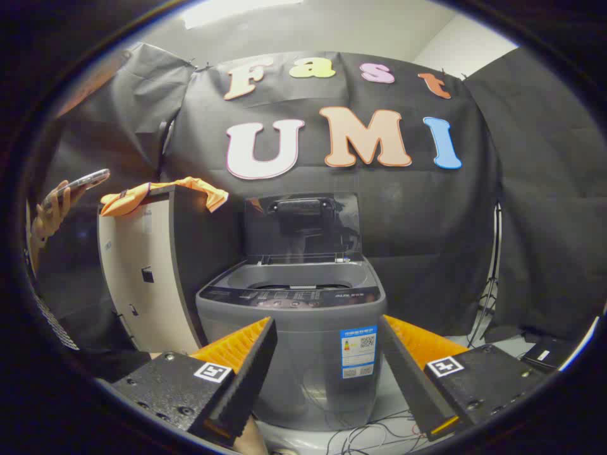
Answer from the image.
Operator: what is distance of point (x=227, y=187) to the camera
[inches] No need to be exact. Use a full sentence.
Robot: Relative to the camera, point (x=227, y=187) sits at a depth of 28 inches.
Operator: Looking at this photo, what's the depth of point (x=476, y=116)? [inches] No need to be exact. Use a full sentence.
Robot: Point (x=476, y=116) has a depth from the camera of 28 inches.
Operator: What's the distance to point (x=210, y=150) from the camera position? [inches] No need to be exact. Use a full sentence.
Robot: The camera is separated from point (x=210, y=150) by 28 inches.
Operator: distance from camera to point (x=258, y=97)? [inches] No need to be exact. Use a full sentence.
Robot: The picture puts point (x=258, y=97) at a depth of 28 inches.
